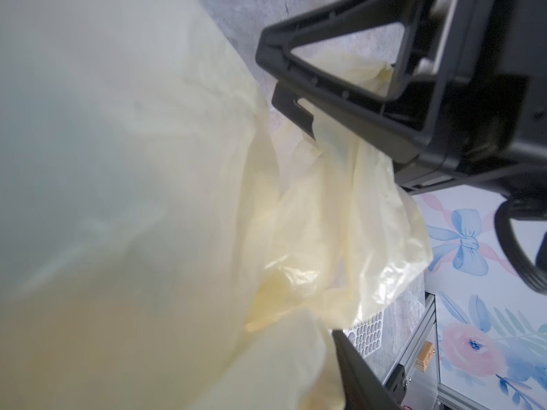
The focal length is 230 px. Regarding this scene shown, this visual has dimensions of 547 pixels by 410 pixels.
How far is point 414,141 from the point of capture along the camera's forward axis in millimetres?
82

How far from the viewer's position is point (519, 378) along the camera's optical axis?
0.48m

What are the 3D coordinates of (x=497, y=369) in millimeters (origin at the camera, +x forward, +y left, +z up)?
(505, -521, -356)

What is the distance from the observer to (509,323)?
460mm

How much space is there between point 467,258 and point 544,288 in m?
0.50

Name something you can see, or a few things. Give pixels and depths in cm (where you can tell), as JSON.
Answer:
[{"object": "crinkly translucent pale-yellow plastic bag", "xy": [170, 213]}, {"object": "pale-keyed calculator", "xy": [366, 337], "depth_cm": 33.4}]

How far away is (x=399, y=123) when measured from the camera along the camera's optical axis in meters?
0.08

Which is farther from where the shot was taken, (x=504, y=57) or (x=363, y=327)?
(x=363, y=327)

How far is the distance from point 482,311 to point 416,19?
646 mm

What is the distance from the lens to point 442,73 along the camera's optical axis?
0.08 metres

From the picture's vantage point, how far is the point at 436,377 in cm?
60.0

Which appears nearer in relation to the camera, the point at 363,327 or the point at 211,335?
the point at 211,335

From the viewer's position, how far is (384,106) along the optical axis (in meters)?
0.09

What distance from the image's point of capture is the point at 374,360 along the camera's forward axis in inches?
15.08

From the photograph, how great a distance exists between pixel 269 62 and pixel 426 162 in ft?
0.26

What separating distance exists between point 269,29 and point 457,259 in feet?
1.98

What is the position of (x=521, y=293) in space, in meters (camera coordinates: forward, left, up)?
(0.430, -0.487, -0.162)

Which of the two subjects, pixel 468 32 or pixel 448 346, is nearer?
pixel 468 32
